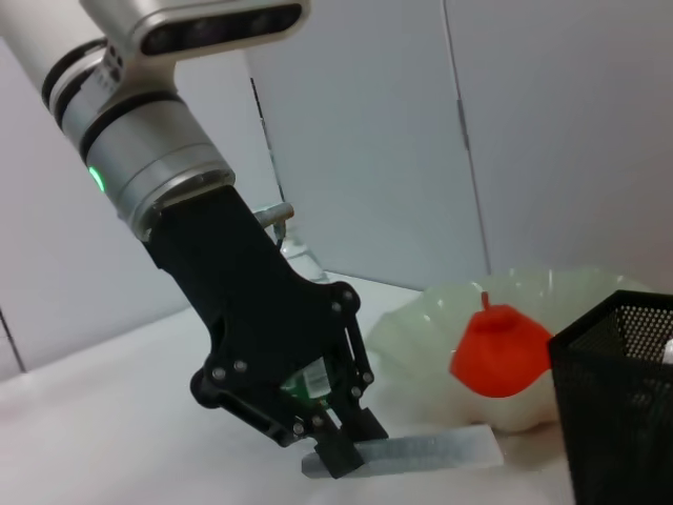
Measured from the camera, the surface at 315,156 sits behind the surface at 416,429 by 365 millimetres.
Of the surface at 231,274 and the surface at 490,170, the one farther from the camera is the surface at 490,170.
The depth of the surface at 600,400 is 293 millimetres.
